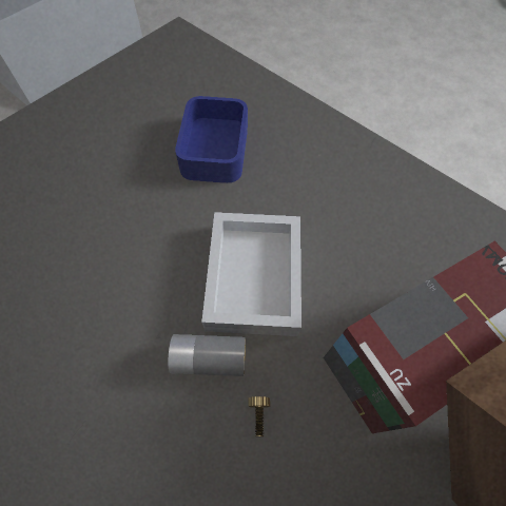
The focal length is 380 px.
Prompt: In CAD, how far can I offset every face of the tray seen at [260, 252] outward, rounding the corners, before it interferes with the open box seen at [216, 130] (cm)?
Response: 5

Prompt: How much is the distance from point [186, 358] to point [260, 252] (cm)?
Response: 10

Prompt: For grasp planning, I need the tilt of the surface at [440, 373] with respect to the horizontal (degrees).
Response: 0

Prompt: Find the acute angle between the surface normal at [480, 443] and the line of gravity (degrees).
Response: 90

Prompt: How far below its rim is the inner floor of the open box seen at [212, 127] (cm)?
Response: 2

